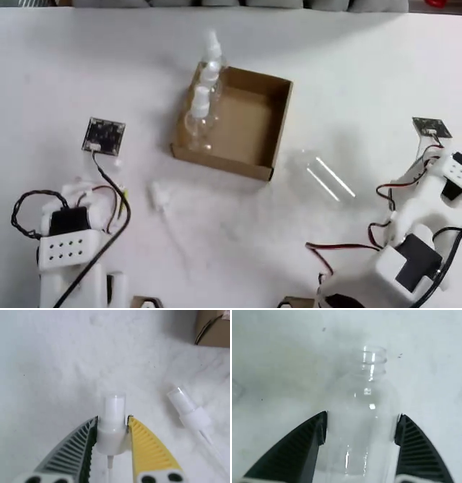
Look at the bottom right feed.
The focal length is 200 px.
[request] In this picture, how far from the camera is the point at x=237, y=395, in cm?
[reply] 15.4 cm
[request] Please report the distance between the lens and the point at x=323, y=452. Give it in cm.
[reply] 16.7 cm
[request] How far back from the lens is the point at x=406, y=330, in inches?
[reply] 5.6 in
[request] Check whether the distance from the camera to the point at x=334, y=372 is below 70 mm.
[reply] no
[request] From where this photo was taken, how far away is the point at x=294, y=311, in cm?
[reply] 13.7 cm
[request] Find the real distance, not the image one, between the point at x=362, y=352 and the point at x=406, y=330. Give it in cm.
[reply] 3.3 cm
